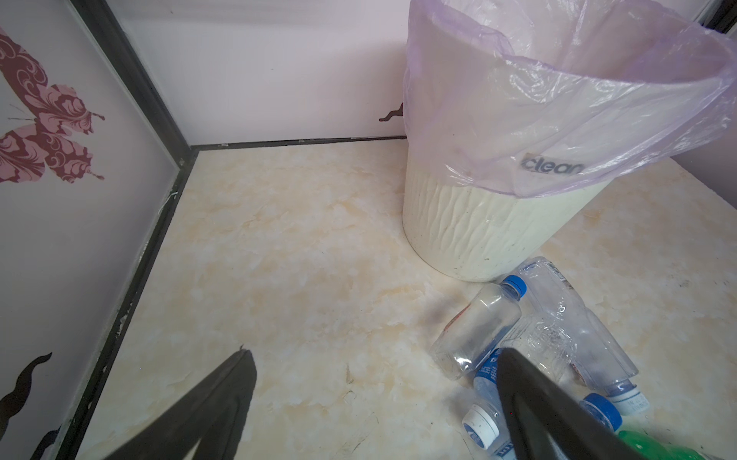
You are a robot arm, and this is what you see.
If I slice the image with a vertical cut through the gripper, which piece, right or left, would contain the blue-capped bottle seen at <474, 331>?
Right
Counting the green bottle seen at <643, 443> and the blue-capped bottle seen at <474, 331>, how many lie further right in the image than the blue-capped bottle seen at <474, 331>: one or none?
One
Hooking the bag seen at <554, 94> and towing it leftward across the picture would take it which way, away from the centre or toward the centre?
Toward the centre
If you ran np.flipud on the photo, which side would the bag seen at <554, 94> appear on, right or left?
Right
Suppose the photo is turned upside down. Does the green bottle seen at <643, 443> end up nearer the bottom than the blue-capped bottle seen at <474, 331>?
No
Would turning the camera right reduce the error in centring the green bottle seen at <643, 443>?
Yes
